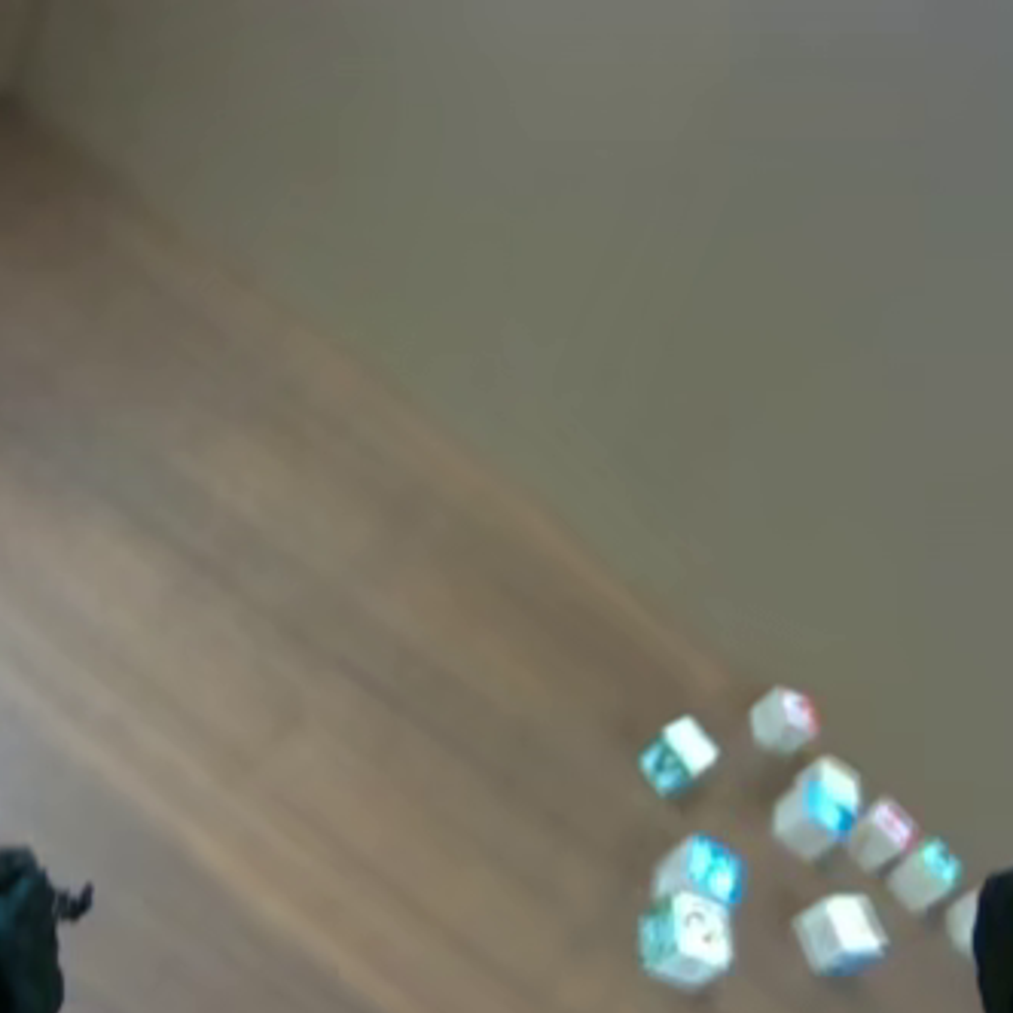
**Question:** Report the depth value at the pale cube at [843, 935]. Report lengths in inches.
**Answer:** About 21.3 inches.

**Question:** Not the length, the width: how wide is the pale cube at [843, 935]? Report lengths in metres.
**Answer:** About 0.046 metres.

